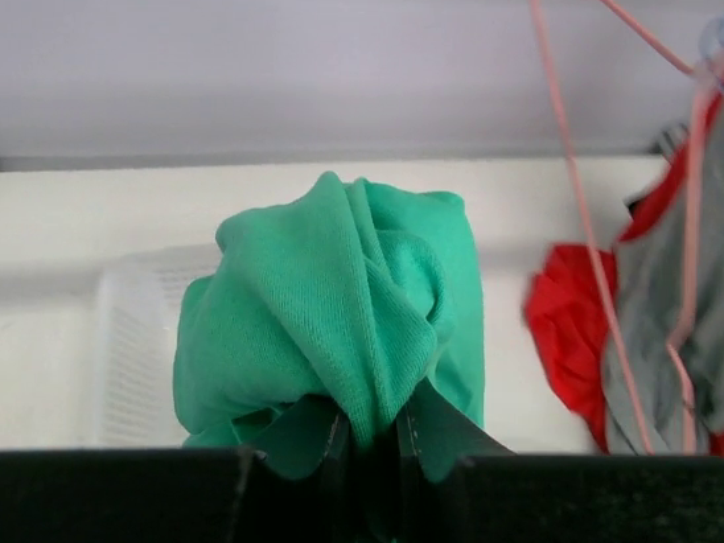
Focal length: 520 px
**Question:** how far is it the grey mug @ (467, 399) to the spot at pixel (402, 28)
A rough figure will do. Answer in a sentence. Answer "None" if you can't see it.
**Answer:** None

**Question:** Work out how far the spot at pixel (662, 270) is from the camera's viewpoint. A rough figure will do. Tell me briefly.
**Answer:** Roughly 56 cm from the viewpoint.

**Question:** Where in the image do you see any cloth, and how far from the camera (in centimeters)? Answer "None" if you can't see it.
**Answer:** (341, 313), 11 cm

